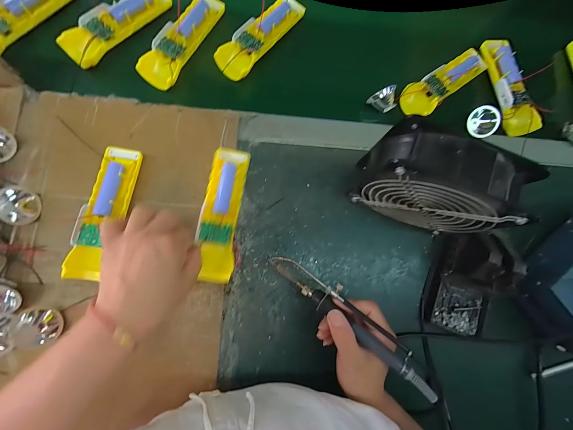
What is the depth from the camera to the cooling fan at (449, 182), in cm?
30.1
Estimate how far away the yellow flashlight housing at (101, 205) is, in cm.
31.4
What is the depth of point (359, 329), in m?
0.28
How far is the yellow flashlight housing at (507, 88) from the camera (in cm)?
38.6
